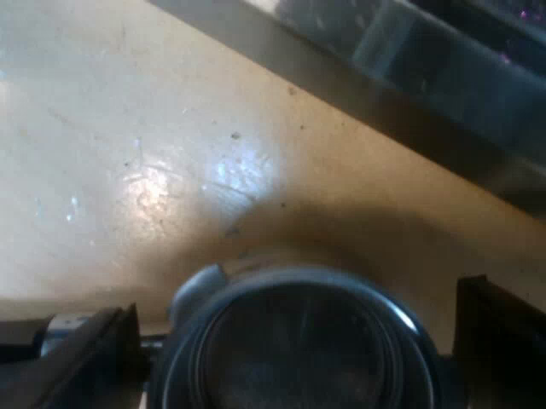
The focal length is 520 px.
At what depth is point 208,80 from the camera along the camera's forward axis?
127 mm

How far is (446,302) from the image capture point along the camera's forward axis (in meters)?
0.135

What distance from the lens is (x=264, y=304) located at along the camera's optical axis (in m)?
0.124

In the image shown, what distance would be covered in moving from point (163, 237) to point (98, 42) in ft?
0.165

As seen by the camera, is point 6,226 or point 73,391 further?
point 6,226

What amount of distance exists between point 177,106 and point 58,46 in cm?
3.2

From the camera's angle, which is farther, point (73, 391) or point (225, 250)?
point (225, 250)

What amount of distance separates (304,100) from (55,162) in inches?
2.56

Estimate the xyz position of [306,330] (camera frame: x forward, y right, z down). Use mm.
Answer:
(126, 6, 28)

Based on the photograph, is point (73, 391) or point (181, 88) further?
point (181, 88)

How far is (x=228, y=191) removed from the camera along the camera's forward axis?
0.435 ft

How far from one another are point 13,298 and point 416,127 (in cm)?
11.5

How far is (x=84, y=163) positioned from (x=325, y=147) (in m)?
0.061

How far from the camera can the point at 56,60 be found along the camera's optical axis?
128mm

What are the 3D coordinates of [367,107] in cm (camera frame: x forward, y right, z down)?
(12.3, 2.0, -2.5)

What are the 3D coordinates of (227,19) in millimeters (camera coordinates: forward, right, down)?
(123, -13, -46)

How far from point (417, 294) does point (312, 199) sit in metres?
0.037

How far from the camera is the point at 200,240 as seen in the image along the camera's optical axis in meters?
0.136

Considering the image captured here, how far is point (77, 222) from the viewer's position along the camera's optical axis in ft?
0.450

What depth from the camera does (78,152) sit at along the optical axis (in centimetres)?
13.3

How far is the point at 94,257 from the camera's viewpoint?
0.139 m
